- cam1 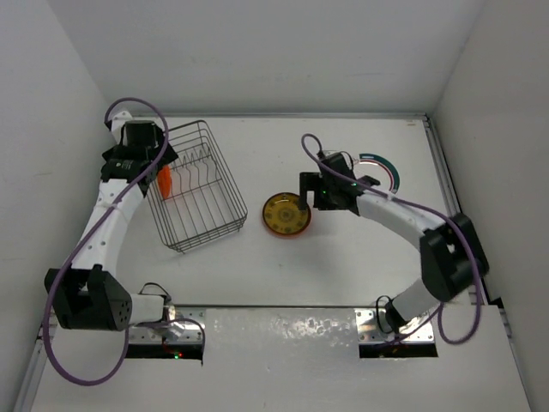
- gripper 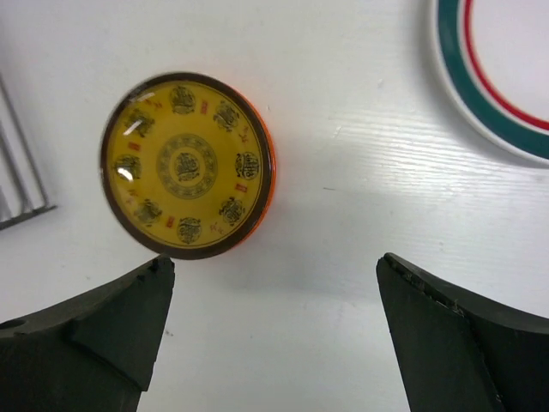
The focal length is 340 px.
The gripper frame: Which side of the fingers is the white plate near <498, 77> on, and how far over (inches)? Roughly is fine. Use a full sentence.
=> Seen from the wrist camera, the white plate near <498, 77> is offset from the fingertips by 6 in to the right.
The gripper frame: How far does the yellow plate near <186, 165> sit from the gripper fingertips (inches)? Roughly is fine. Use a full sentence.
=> The gap between the jaw tips and the yellow plate near <186, 165> is about 6 in.
